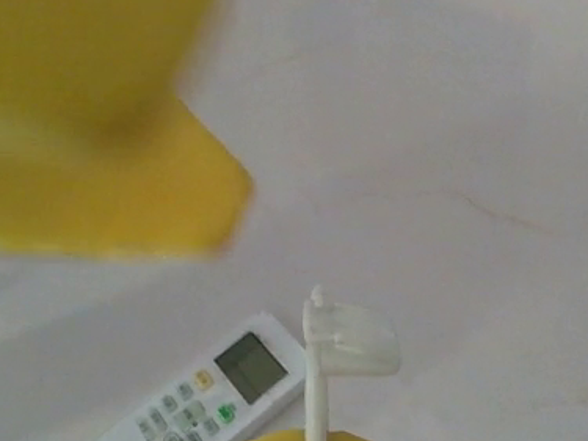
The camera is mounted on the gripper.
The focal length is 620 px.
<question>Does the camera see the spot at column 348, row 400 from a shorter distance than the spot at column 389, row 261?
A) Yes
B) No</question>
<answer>A</answer>
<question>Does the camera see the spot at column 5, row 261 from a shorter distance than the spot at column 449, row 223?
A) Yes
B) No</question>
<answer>B</answer>
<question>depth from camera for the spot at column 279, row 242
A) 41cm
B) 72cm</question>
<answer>A</answer>
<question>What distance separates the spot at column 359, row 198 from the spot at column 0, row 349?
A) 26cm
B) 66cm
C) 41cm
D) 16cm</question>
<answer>A</answer>
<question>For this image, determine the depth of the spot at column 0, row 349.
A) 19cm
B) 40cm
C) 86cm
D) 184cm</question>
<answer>B</answer>
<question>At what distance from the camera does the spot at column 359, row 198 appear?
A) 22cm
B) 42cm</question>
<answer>B</answer>
